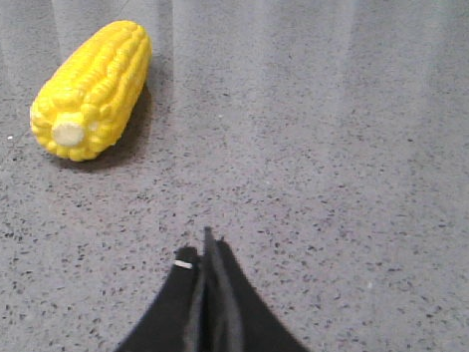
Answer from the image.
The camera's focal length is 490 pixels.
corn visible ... Y
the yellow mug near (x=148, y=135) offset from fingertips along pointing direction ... Yellow mug not visible
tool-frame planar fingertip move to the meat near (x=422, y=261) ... Meat not visible
